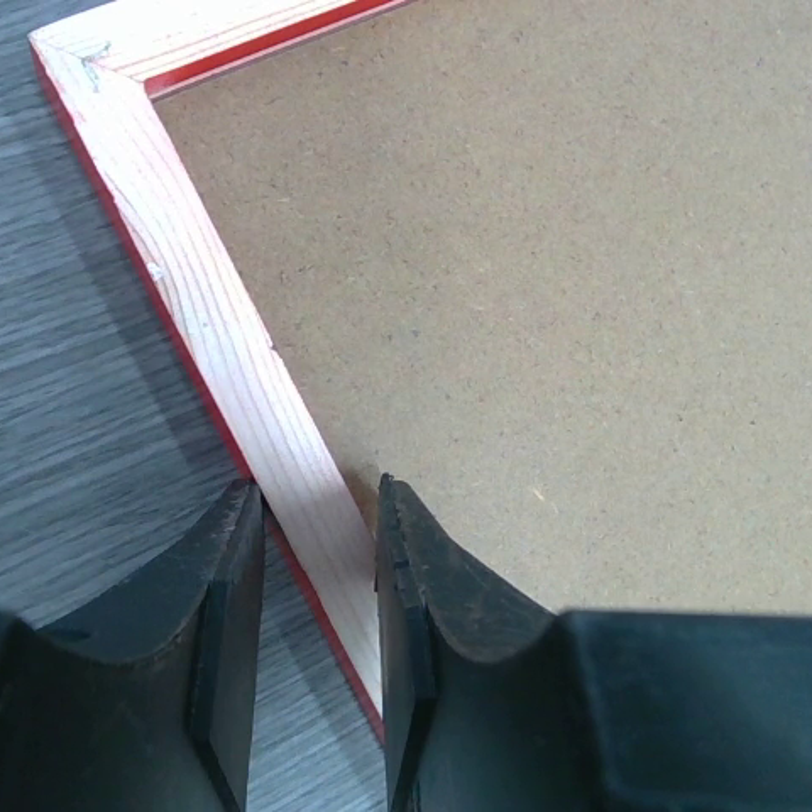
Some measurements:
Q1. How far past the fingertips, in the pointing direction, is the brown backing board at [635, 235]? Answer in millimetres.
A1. Approx. 62 millimetres.

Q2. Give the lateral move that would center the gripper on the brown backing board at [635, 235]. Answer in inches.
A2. Just about 3.0 inches to the right.

